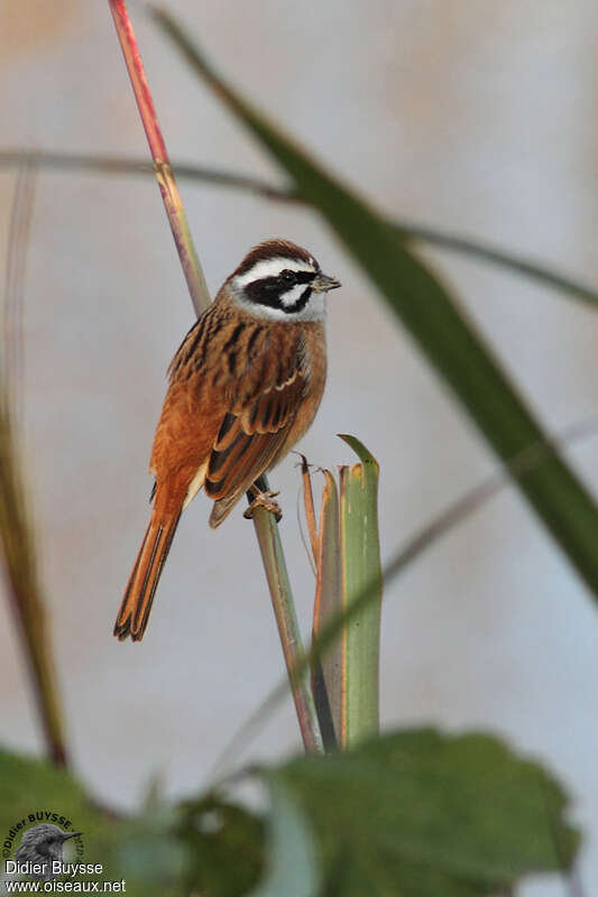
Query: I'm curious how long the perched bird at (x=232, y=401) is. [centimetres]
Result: 14.6 centimeters
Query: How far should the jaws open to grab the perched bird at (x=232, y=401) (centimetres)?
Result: 5.0 centimeters
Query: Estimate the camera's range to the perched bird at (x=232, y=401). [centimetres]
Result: 55.8 centimeters
